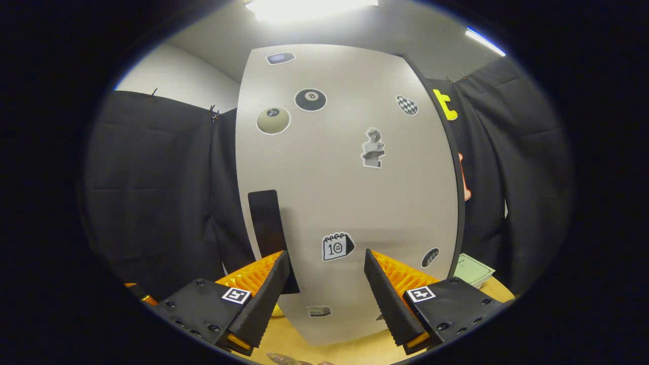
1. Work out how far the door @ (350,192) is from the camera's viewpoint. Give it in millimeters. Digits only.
191
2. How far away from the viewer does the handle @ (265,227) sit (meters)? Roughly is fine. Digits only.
0.15
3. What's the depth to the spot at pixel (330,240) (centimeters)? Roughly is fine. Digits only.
18
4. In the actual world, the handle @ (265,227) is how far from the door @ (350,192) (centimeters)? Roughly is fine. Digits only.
11
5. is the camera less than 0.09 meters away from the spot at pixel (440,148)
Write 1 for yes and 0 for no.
0
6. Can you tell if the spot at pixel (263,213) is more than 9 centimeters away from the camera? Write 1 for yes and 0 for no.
1
